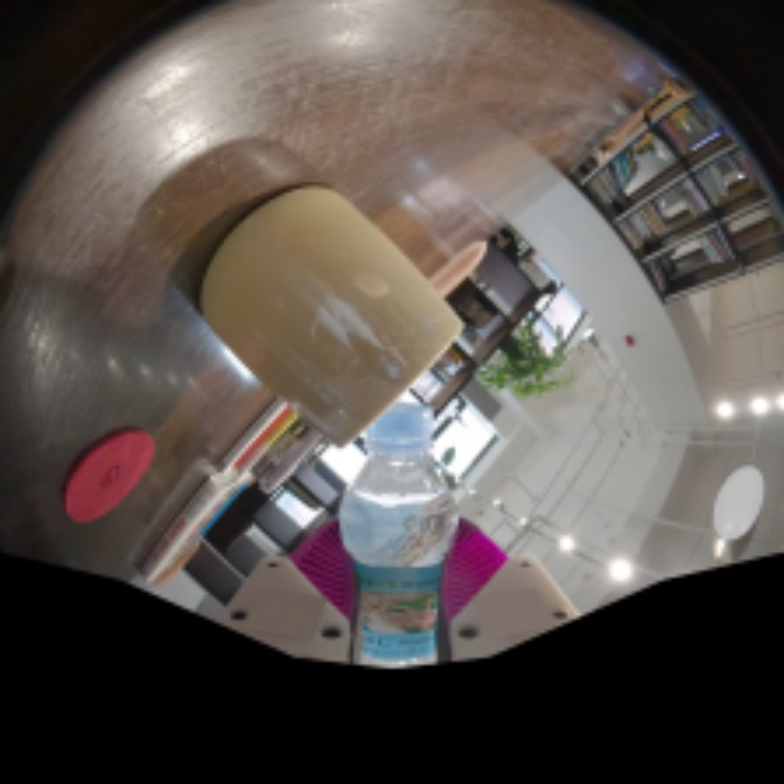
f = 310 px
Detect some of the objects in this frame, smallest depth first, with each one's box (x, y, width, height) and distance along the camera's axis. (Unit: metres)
- beige cylindrical cup: [200, 186, 262, 258]; 0.090 m
- green plant: [476, 322, 98, 77]; 1.800 m

